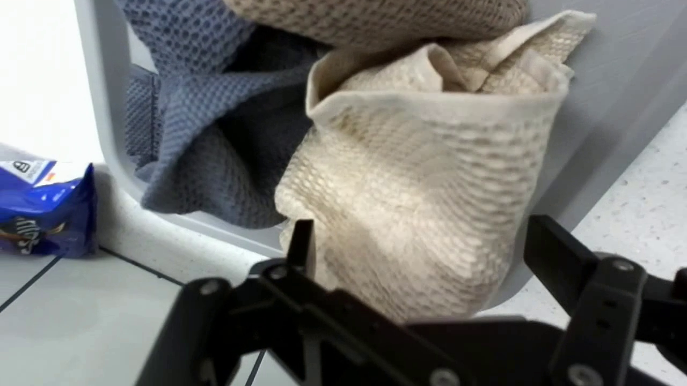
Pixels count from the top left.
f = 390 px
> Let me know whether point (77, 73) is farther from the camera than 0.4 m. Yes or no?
no
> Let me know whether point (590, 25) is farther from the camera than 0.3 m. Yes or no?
no
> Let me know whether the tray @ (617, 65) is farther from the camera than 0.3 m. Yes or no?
no
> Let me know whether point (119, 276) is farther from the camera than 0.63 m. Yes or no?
no
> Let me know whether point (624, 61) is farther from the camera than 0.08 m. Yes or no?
yes
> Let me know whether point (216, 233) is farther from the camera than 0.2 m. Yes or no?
yes
